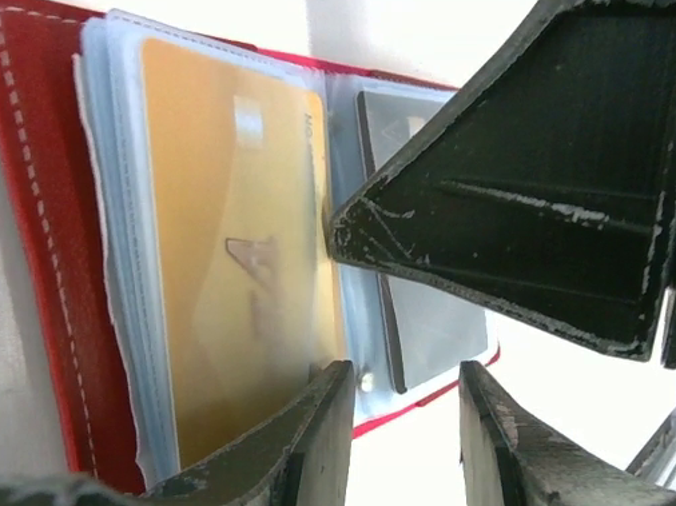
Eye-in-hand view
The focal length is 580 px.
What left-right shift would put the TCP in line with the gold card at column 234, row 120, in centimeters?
left 3.5
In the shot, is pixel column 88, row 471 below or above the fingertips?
below
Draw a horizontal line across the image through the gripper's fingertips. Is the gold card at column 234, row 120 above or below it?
above
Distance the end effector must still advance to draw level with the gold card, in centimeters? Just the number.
2.5
